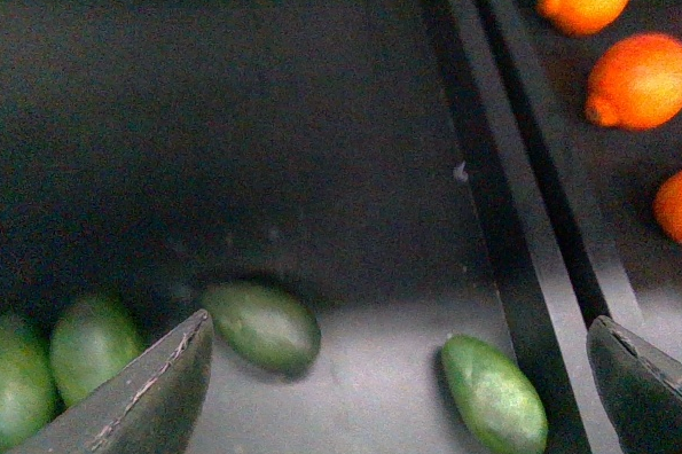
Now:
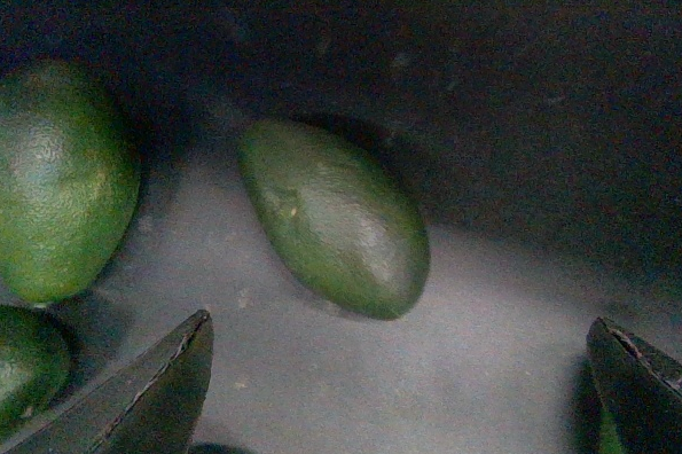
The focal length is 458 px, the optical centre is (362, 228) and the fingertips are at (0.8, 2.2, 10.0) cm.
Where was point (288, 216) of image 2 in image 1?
[238, 329]
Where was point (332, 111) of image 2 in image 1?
[245, 270]
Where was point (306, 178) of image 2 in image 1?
[242, 306]
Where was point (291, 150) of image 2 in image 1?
[231, 296]
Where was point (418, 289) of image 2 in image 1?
[318, 346]
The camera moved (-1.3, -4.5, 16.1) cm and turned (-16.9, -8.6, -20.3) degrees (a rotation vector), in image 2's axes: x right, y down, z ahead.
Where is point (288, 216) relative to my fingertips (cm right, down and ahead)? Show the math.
In image 1: (238, 329)
Lens distortion: small
Without the rotation = (238, 329) rotated by (16.9, 8.6, 20.3) degrees = (307, 158)
Shift in y = 158 - 216 = -58 px
Pixels from centre = 158 - 228 = -70 px
Depth = (focal length * move down - pixels from centre * move ahead) / shift = (458 * (-4.5) - (-70) * 16.1) / (-58) = (-2061 - (-1127)) / (-58) = -934 / (-58) = 16.1 cm
Right of the camera = (x - centre x) * depth / focal length = (288 - 362) * 16.1 / 458 = -2.6 cm
Down from the camera = (y - centre y) * depth / focal length = (216 - 228) * 16.1 / 458 = -0.4 cm
From the fingertips = (right, down, depth) - fingertips = (-2.6, -0.4, 16.1) - (0.8, 2.2, 10.0) = (-3.4, -2.6, 6.1) cm
Between the fingers? no
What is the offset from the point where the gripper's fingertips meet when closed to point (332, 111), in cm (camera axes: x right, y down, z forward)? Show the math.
In image 1: (245, 270)
Lens distortion: small
Without the rotation = (245, 270) rotated by (16.9, 8.6, 20.3) degrees = (330, 105)
Shift in y = 105 - 111 = -6 px, too small to triangulate
Depth by eye ≈ 21.4 cm
Right of the camera = (x - centre x) * depth / focal length = (332 - 362) * 21.4 / 458 = -1.4 cm
Down from the camera = (y - centre y) * depth / focal length = (111 - 228) * 21.4 / 458 = -5.5 cm
From the fingertips = (right, down, depth) - fingertips = (-1.4, -5.5, 21.4) - (0.8, 2.2, 10.0) = (-2.2, -7.7, 11.4) cm
Between the fingers? no
